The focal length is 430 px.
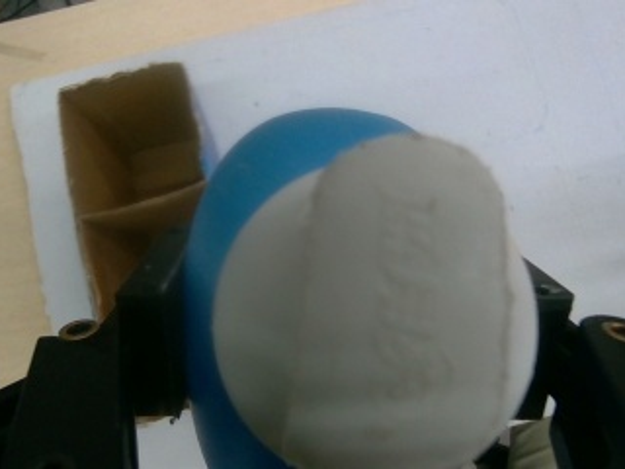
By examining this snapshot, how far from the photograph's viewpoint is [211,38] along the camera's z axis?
1.584ft

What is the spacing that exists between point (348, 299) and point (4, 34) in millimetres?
621

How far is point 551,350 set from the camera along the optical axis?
0.08 meters

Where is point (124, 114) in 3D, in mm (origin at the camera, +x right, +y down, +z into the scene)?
(-167, -106, 363)

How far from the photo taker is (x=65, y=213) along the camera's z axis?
0.46 metres

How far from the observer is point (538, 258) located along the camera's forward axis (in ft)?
1.58

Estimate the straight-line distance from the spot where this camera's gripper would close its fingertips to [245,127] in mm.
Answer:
392

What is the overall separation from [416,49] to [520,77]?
0.12 meters

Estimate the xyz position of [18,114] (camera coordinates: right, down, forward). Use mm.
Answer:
(-343, -140, 468)

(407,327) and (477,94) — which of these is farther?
(477,94)

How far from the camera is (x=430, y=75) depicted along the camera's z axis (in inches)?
19.49

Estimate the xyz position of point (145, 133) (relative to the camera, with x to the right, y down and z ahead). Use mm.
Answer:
(-169, -102, 416)

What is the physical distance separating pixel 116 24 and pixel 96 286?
1.164 ft

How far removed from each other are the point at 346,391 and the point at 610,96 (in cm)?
58.7

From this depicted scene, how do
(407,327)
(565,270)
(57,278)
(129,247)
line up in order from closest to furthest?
(407,327) < (129,247) < (57,278) < (565,270)

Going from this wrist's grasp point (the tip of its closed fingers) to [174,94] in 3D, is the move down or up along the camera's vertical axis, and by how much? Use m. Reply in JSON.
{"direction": "up", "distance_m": 0.126}

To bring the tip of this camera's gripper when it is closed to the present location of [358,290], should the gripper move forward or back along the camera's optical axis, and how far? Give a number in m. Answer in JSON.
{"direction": "back", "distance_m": 0.057}

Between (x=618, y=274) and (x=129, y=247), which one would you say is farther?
(x=618, y=274)

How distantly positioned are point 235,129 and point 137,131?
110 millimetres

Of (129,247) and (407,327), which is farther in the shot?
(129,247)

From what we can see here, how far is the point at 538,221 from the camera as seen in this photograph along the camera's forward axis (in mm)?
486

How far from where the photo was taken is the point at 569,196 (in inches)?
19.35

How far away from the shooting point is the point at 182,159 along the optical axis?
45.8 centimetres

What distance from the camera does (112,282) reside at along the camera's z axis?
1.054ft

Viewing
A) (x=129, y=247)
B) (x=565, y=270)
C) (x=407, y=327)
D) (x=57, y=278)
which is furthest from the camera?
(x=565, y=270)

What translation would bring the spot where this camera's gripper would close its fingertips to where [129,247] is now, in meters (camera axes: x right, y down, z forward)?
(-0.167, 0.004, 0.259)

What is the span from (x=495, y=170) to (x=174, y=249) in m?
0.47
